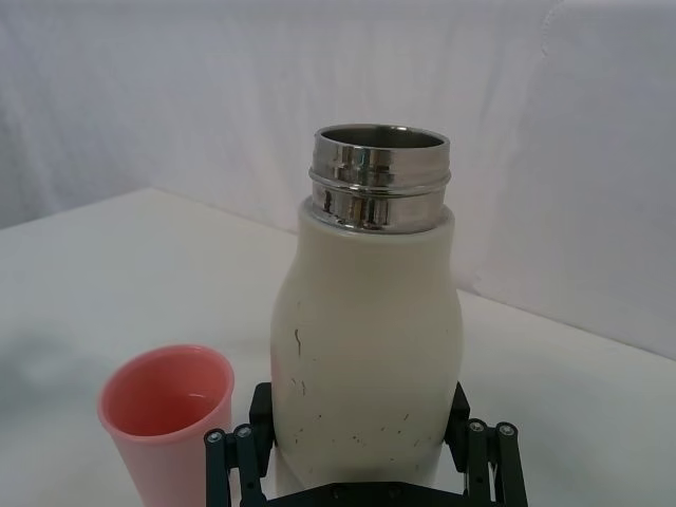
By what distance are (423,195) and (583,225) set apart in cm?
33.0

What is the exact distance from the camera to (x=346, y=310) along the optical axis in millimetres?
116

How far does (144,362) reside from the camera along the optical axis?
23.7 cm

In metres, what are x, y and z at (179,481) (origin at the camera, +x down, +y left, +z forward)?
(0.114, 0.084, 0.213)

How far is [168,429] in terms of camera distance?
253 millimetres

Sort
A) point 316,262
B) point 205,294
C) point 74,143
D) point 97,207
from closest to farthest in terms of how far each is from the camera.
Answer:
point 316,262 < point 205,294 < point 97,207 < point 74,143

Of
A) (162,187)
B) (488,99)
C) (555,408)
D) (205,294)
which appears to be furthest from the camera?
(162,187)

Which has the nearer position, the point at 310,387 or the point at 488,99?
the point at 310,387

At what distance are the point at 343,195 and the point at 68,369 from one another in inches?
13.49

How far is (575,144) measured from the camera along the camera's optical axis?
350 mm

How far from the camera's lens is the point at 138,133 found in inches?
26.55

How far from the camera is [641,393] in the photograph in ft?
1.124

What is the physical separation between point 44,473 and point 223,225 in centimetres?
39.5

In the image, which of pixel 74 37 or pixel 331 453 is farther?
pixel 74 37

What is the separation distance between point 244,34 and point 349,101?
0.522ft

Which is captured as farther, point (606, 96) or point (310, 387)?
point (606, 96)

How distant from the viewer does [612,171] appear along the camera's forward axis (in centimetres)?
34.4

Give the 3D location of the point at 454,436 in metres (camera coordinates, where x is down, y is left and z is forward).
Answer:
(0.063, -0.041, 0.148)

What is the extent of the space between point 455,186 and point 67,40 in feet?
2.230

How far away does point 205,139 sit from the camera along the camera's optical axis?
1.953 ft

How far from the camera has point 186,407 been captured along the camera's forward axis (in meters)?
0.257

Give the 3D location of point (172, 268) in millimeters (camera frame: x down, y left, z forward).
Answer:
(10, 200, 494)

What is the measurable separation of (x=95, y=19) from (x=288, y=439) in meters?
0.723
